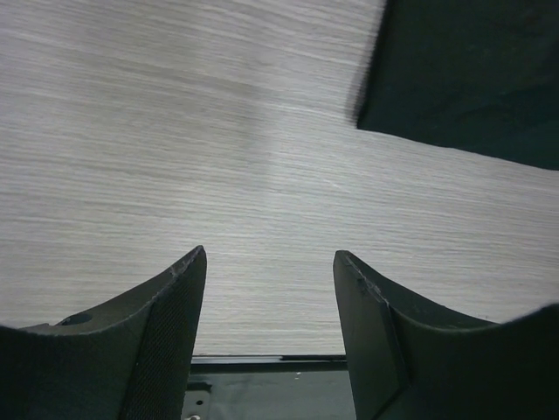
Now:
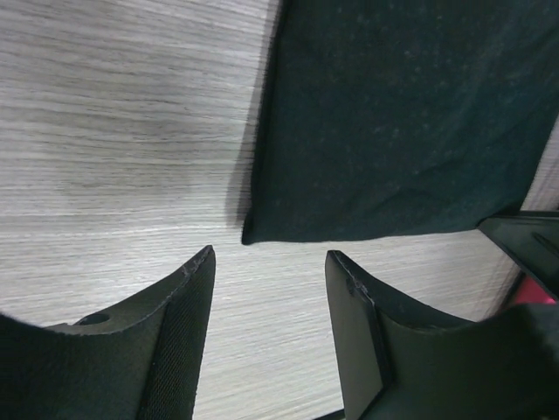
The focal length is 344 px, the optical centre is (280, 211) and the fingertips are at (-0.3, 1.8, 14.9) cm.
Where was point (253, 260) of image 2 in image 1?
[360, 155]
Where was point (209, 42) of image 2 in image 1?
out of view
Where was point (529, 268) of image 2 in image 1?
out of view
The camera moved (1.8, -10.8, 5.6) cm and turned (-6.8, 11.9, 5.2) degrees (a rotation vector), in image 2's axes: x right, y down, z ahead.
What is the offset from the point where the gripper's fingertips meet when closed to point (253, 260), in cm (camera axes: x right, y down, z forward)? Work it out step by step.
Same point in image 1: (360, 155)
Lens distortion: small
Without the rotation = (360, 155) rotated by (6.8, -11.9, -5.2) degrees = (281, 110)
Disparity in y = 110 - 260 = -150 px
Pixels from centre = 110 - 211 = -101 px
Depth = (focal length * move down - pixels from centre * move ahead) / disparity = (344 * (-10.8) - (-101) * 5.6) / (-150) = (-3715.2 - (-565.6)) / (-150) = -3149.6 / (-150) = 21.0 cm
Right of the camera = (x - centre x) * depth / focal length = (253 - 280) * 21.0 / 344 = -1.6 cm
Down from the camera = (y - centre y) * depth / focal length = (260 - 211) * 21.0 / 344 = 3.0 cm
Offset = (right, down, depth) - fingertips = (-1.6, 3.0, 21.0) - (-0.3, 1.8, 14.9) = (-1.3, 1.2, 6.1) cm
Between the fingers? no
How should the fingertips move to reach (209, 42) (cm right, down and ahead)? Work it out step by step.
Same point in image 1: out of view, so can't triangulate
Depth by eye: about 14.4 cm
Right of the camera = (x - centre x) * depth / focal length = (209 - 280) * 14.4 / 344 = -3.0 cm
Down from the camera = (y - centre y) * depth / focal length = (42 - 211) * 14.4 / 344 = -7.1 cm
Offset = (right, down, depth) - fingertips = (-3.0, -7.1, 14.4) - (-0.3, 1.8, 14.9) = (-2.7, -8.9, -0.5) cm
Between the fingers? no
